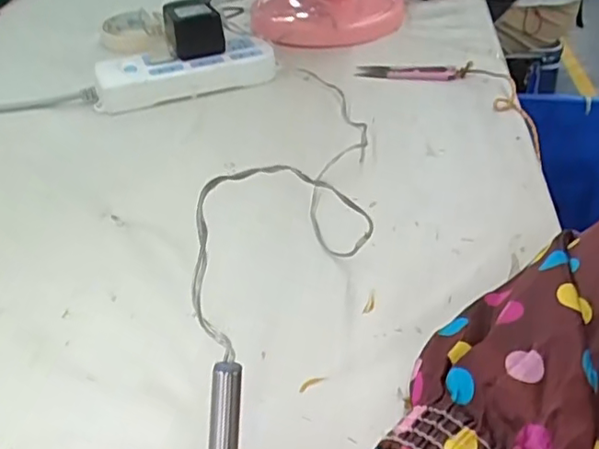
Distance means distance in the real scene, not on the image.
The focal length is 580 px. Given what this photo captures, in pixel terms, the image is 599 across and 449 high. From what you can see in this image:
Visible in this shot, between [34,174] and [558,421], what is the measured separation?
440 mm

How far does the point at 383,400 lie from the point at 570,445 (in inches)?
4.03

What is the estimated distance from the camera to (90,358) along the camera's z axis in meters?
0.329

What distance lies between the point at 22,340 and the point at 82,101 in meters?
0.315

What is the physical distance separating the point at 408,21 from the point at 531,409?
24.57 inches

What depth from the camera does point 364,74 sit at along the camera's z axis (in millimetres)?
618

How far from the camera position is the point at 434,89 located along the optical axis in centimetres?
58.3

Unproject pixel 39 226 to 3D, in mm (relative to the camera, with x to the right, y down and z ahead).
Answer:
(-198, 2, 441)

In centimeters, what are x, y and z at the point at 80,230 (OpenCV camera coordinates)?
(-16.2, 0.4, 43.0)

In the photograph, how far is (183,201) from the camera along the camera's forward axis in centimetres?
43.5

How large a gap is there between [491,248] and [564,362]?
157mm

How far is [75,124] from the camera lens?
0.555 m

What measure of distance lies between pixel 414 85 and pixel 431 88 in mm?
19

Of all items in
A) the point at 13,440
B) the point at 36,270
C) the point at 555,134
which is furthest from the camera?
the point at 555,134

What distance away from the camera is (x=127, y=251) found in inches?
15.87

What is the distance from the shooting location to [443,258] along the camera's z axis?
38.5 cm

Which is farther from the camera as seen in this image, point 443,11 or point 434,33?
point 443,11

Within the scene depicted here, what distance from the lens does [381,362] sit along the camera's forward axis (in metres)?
0.319

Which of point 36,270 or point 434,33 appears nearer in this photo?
point 36,270

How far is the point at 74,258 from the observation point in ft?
1.329

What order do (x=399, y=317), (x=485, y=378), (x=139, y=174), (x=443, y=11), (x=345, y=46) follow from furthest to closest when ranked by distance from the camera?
(x=443, y=11), (x=345, y=46), (x=139, y=174), (x=399, y=317), (x=485, y=378)

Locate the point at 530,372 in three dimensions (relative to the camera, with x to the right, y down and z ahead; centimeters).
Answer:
(9.1, 5.8, 22.9)

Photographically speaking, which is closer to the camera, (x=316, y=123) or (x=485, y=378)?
(x=485, y=378)
